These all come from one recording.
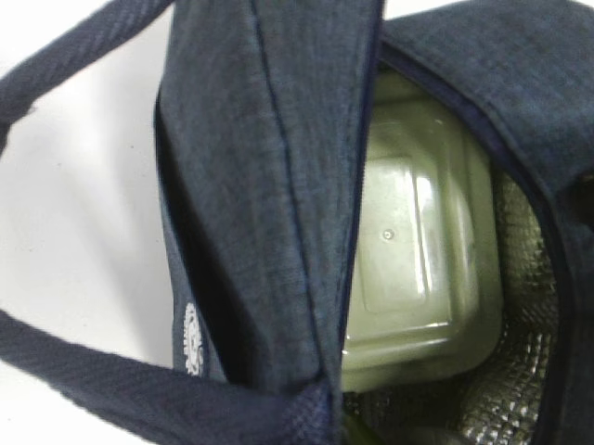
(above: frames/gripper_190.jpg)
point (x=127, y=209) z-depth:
27.7 centimetres
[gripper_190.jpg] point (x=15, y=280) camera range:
25.7 centimetres
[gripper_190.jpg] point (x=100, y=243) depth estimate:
27.1 centimetres
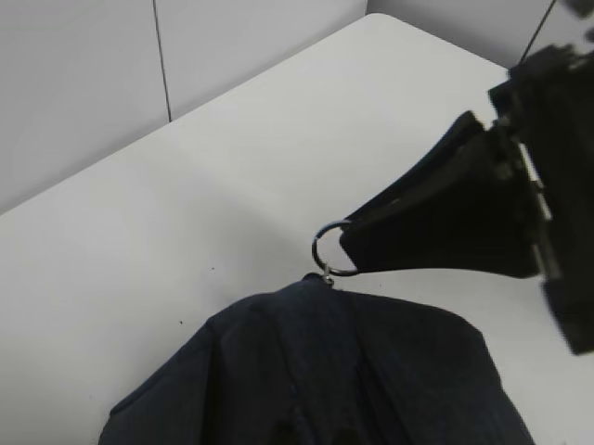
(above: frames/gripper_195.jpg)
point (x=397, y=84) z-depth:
58.5 centimetres
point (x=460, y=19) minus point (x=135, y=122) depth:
20.2 centimetres
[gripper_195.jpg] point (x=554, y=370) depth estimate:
35.0 centimetres
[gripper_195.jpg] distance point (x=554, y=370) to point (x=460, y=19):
51.5 centimetres
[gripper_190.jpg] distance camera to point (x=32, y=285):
25.9 centimetres
